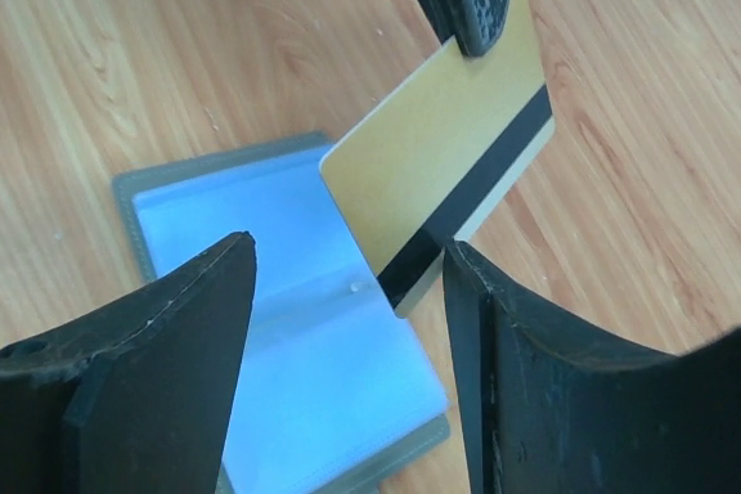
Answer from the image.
<question>How far into the scene is the tan credit card, counting from the camera?
A. 0.138 metres B. 0.198 metres</question>
<answer>A</answer>
<question>Looking at the image, is the tan credit card situated on the gripper's left or right?
A. right B. left</question>
<answer>A</answer>
